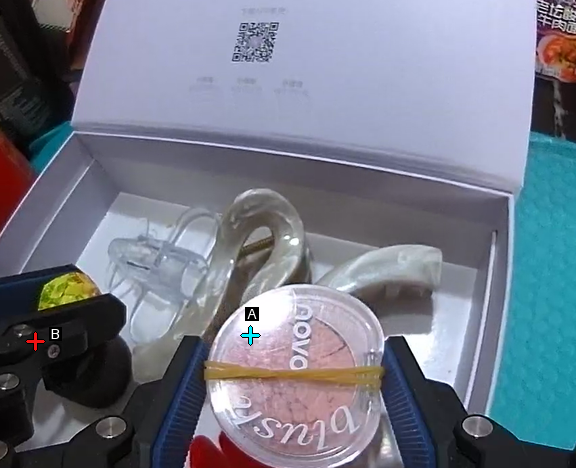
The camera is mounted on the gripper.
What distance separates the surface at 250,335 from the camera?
4.5 inches
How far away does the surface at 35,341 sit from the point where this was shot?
4.2 inches
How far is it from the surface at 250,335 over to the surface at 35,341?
2.6 inches
